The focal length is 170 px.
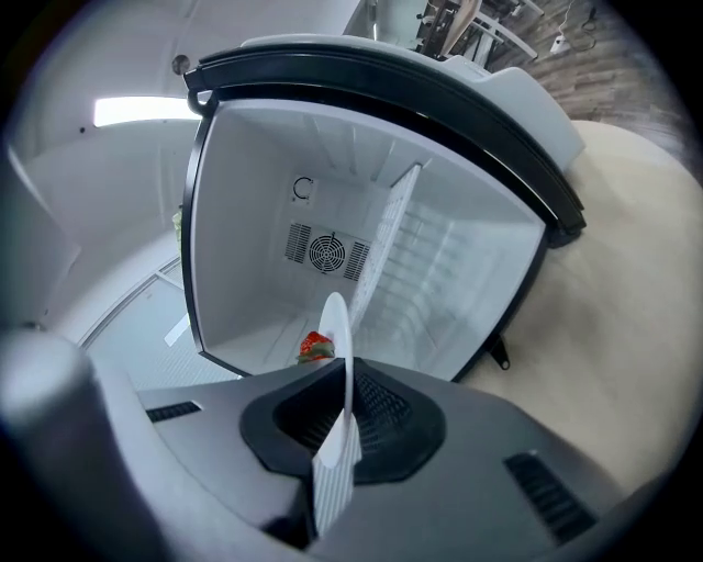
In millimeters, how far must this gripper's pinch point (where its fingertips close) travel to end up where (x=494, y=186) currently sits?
214

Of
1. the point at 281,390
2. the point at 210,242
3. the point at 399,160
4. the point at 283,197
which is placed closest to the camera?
the point at 281,390

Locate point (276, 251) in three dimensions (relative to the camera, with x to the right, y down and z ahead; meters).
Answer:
(-0.182, -0.069, 0.379)

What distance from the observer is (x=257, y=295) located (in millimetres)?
387

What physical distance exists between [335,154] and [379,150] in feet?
0.274

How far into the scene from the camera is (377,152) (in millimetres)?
162

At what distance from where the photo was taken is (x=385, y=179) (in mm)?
255

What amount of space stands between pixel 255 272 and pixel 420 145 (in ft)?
1.243

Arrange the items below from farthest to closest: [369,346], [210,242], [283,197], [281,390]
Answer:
1. [369,346]
2. [283,197]
3. [210,242]
4. [281,390]

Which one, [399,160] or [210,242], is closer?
[399,160]

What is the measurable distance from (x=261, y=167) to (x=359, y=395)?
1.083ft

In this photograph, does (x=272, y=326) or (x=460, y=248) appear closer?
(x=460, y=248)

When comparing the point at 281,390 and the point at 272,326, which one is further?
the point at 272,326

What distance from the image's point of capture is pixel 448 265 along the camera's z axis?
12.43 inches

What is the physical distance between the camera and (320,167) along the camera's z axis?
0.295 m

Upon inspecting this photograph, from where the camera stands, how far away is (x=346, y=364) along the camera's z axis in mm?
100

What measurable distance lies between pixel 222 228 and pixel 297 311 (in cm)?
27.1

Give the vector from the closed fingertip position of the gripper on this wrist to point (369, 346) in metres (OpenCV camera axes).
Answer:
(0.054, 0.114, 0.296)

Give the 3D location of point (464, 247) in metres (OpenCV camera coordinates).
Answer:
(0.218, -0.064, 0.281)

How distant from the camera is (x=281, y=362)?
0.916ft

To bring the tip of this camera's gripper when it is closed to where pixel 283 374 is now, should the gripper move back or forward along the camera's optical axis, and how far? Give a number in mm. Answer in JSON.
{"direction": "back", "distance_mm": 29}

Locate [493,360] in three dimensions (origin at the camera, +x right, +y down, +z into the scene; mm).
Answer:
(226, 127, 200)

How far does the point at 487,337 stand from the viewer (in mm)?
188

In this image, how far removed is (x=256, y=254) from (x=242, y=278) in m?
0.061

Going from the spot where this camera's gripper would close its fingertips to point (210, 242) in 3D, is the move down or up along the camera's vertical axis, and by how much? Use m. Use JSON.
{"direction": "up", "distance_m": 0.108}

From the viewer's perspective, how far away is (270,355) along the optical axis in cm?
28.5

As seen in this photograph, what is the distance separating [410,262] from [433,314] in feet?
0.415
